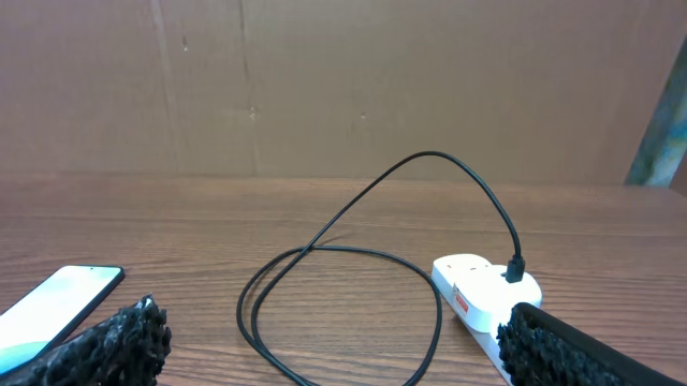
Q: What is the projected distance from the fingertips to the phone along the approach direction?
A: Roughly 167 millimetres ahead of the tips.
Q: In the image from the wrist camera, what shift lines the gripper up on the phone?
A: It needs 278 millimetres to the left and 170 millimetres down.
